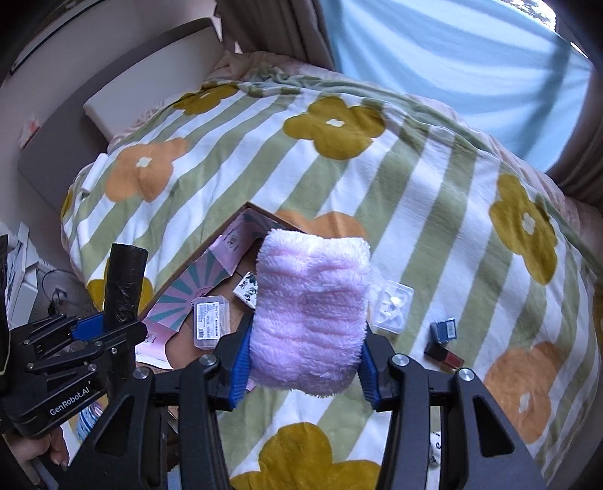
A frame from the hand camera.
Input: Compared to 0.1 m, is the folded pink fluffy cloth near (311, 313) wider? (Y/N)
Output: N
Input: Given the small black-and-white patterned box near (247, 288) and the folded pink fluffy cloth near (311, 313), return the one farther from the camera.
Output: It would be the small black-and-white patterned box.
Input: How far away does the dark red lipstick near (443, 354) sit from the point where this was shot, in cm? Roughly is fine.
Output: Its depth is about 31 cm.
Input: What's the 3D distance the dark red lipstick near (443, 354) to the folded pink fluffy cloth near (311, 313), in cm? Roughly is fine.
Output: They're about 35 cm apart.
